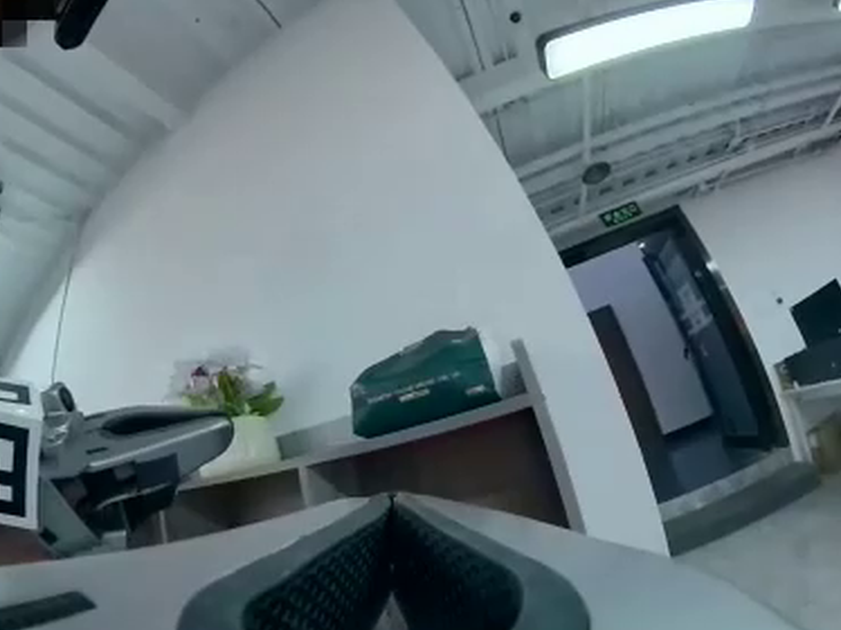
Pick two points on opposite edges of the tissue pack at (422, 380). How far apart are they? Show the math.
Actual size ~ 15.5 cm
Endpoints: (351, 403), (486, 360)
Apparent size = sqrt((486 - 351)**2 + (403 - 360)**2) = 142 px
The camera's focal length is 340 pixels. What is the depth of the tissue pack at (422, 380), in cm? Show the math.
Distance = focal length * actual size / apparent size = 340 * 15.5 / 142 = 37.1 cm
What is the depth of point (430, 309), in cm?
48.8
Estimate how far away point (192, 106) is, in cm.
119.6
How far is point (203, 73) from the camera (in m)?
1.17
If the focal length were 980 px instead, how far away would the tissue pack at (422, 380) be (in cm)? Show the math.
Distance = focal length * actual size / apparent size = 980 * 15.5 / 142 = 107.0 cm
